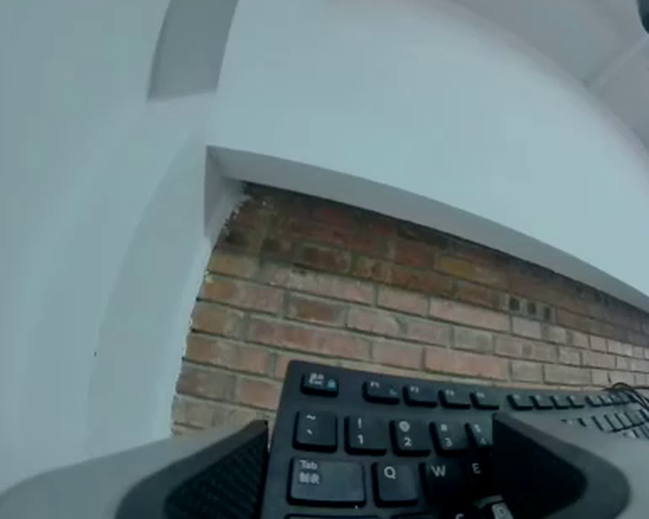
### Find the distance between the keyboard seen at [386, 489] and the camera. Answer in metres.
0.064 m

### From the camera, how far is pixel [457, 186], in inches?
17.9 in

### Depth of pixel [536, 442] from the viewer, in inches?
1.7 in

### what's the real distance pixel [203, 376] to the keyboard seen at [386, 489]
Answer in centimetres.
45.8 cm

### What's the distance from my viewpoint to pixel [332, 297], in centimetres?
50.6 cm

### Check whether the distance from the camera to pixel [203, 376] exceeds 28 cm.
Yes

